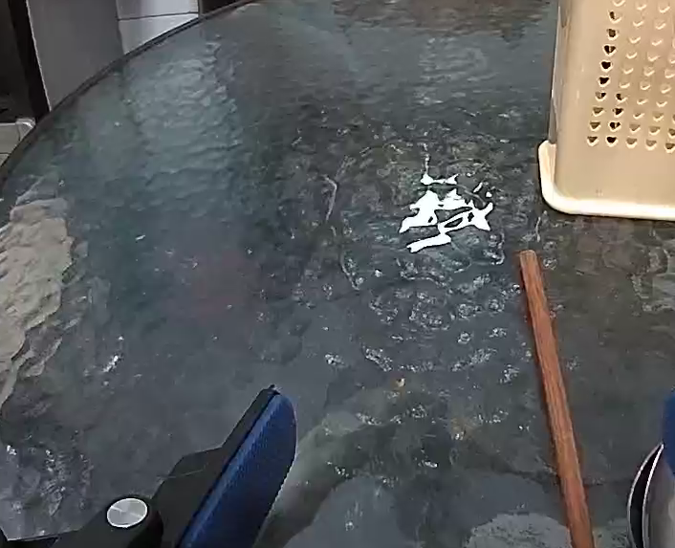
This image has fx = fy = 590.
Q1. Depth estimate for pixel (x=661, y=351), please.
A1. 19.1 centimeters, roughly.

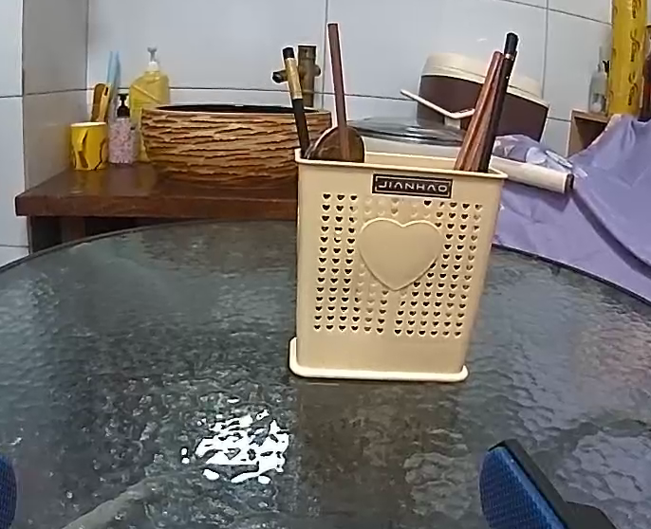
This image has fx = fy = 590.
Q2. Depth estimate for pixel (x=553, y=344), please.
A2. 51.1 centimeters, roughly.

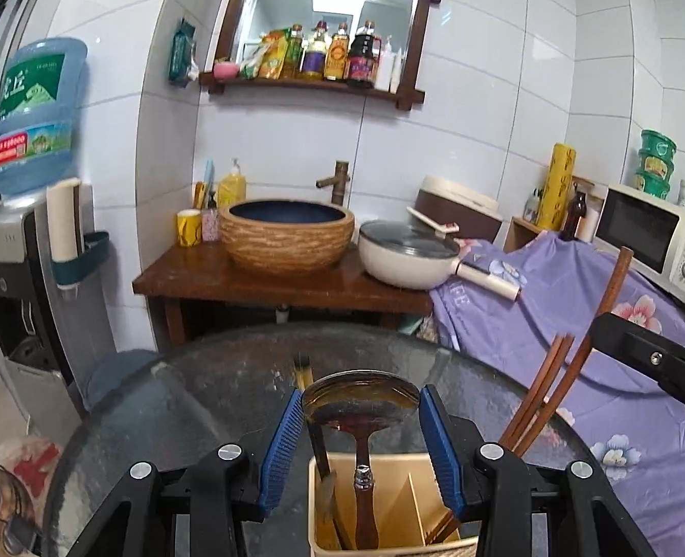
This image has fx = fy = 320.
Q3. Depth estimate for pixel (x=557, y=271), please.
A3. 84.3 centimeters, roughly.

